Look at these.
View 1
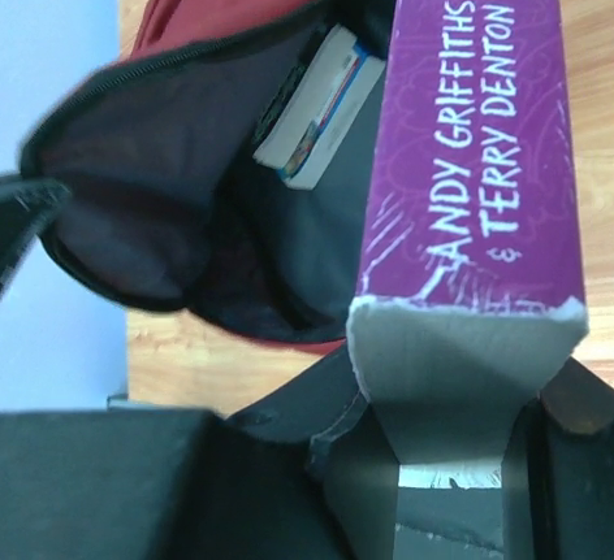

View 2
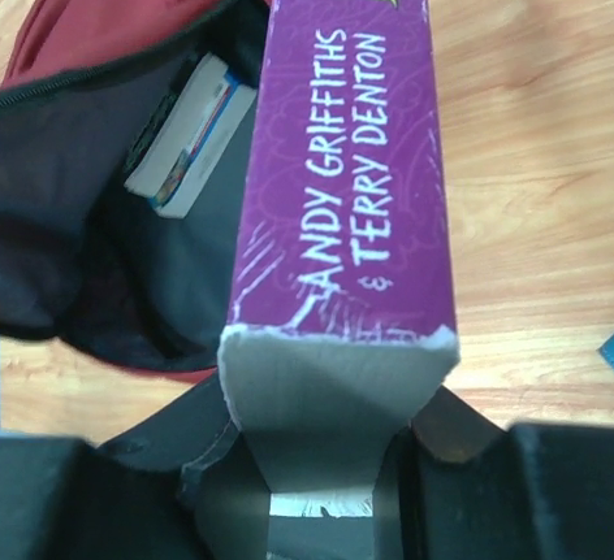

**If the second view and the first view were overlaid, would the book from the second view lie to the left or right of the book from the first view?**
Left.

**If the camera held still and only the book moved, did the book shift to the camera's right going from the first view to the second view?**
No.

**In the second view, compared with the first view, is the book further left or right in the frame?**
Left.

